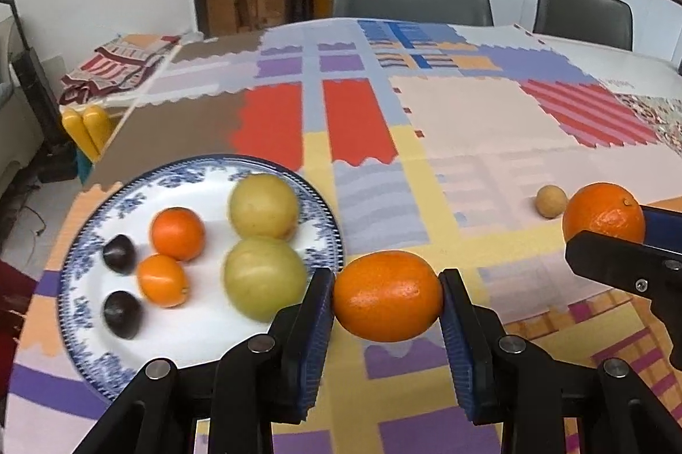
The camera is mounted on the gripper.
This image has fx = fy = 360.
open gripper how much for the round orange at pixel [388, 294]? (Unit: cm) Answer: I'd say 3.3 cm.
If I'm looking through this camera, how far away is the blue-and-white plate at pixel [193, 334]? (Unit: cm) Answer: Its depth is about 17.6 cm.
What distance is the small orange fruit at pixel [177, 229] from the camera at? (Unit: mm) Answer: Close to 197 mm.
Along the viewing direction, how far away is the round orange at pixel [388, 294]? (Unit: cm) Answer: That's 9.6 cm.
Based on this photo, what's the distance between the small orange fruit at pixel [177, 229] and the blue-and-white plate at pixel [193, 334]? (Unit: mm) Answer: Just about 66 mm.
